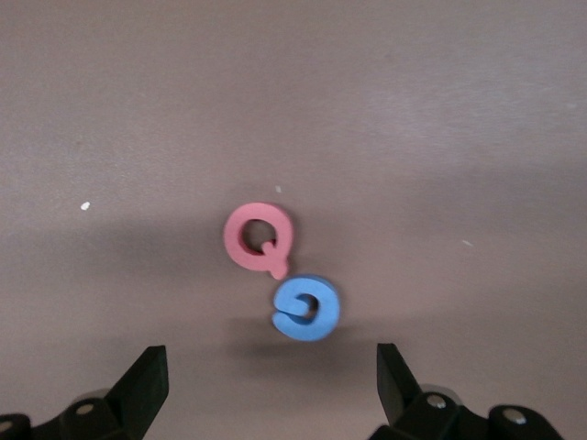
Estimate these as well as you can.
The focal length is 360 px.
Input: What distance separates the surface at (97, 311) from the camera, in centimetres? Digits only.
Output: 18.7
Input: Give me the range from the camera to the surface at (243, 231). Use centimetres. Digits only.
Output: 17.6
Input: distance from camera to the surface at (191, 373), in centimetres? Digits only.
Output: 18.7
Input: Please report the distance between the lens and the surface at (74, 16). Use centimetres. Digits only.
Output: 17.1
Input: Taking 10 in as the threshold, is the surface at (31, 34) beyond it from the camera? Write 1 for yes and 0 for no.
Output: 0
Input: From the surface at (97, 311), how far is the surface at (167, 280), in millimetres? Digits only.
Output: 43
